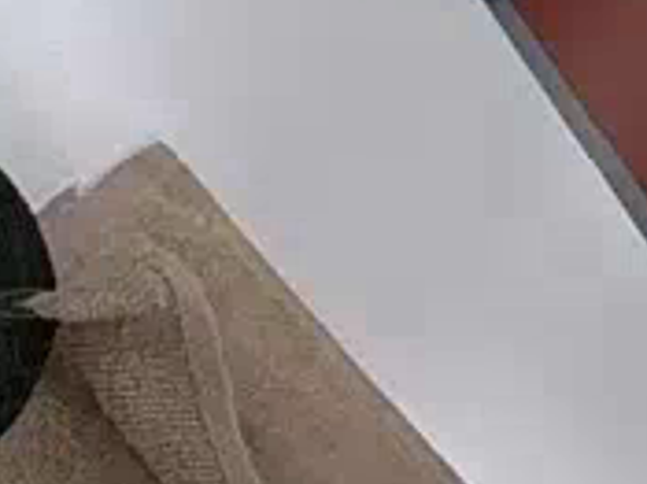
Compare the depth of point x=179, y=223 and point x=585, y=53. Which is farther? Point x=585, y=53.
camera to point x=419, y=367 distance pls 36.7 cm.
In the actual world, point x=46, y=31 is how far from point x=419, y=367? 21.1 cm.
Distance of point x=423, y=160 from camera < 30 cm? Write 1 for yes and 0 for no. 0
Estimate depth: point x=46, y=31. 30.9 cm.
How far is it from point x=423, y=160 over to point x=179, y=27? 13.9 cm.
Which of point x=456, y=97 or point x=179, y=27 is the shorter distance from the camera? Point x=179, y=27.
